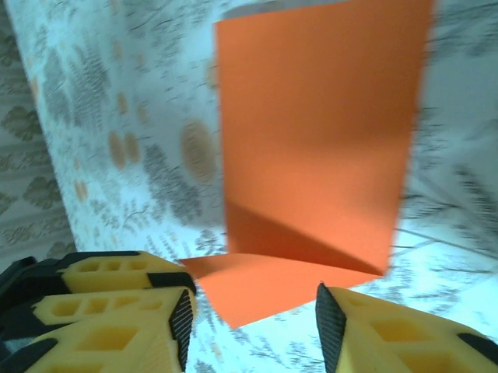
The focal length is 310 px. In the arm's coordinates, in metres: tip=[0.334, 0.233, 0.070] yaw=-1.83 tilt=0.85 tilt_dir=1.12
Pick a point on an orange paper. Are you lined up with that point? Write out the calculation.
Orange paper: pixel (311, 140)
Spot straight below the gripper: (350, 242)
Gap right in the image: about -0.020 m
Gap up in the image: about 0.041 m
Image right, in the arm's axes = (cos(yaw), sin(yaw)) = (cos(-1.83), sin(-1.83)) = (-0.256, -0.967)
Image up, in the arm's axes = (-sin(yaw), cos(yaw)) = (0.967, -0.256)
Move = gap right * image right + gap up * image up = -0.020 * (-0.256, -0.967) + 0.041 * (0.967, -0.256) = (0.045, 0.009) m
Goal = tip + move = (0.334, 0.233) + (0.045, 0.009) = (0.379, 0.242) m
Length of the move = sqrt(0.045^2 + 0.009^2) = 0.046 m
Lined up (within 0.02 m)? 0.046 >= 0.02, so no
